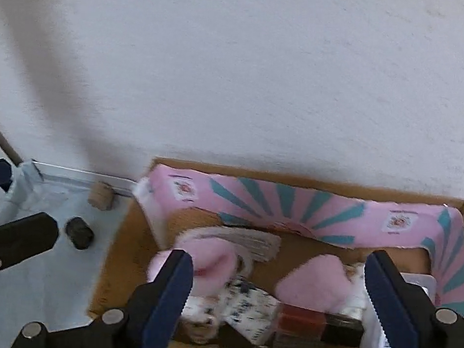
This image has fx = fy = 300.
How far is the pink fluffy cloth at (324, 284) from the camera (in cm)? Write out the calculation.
Physical size ≈ 5.1 cm
Opposite edges: (293, 305), (345, 271)
Size in the image = √((345 - 293)² + (305 - 271)²) = 62 px
Depth = focal length × physical size / size in the image = 300 × 5.1 / 62 = 24.7 cm
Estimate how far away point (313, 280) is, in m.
0.238
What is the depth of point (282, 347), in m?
0.219
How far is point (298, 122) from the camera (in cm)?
18.5
